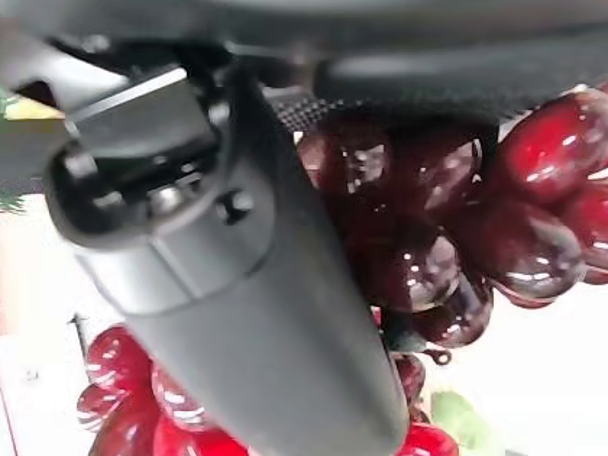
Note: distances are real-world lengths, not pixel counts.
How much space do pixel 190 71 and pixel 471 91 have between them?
3.9 centimetres

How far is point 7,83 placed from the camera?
5.4 cm

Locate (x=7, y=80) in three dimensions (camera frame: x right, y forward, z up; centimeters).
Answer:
(-3.3, 5.4, 1.6)

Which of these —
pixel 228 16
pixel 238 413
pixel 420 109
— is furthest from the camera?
pixel 420 109

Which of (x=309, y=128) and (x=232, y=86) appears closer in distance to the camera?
(x=232, y=86)

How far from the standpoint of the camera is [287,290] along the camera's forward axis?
0.060 meters

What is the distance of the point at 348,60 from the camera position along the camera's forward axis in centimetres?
5.3

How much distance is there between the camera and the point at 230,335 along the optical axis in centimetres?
6.1

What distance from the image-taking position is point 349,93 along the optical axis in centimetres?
6.4

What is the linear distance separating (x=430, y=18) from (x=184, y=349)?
51 millimetres

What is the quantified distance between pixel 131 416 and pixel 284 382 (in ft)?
0.228

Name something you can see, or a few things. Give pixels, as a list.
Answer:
- red grapes (532, 212)

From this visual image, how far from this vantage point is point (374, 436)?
0.269ft

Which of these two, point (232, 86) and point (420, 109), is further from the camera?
point (420, 109)

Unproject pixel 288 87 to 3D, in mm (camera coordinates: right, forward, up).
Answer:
(-2, 66, 20)

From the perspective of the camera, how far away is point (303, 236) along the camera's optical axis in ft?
0.200

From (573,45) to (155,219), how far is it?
5.3 cm

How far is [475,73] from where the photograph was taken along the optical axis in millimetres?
55
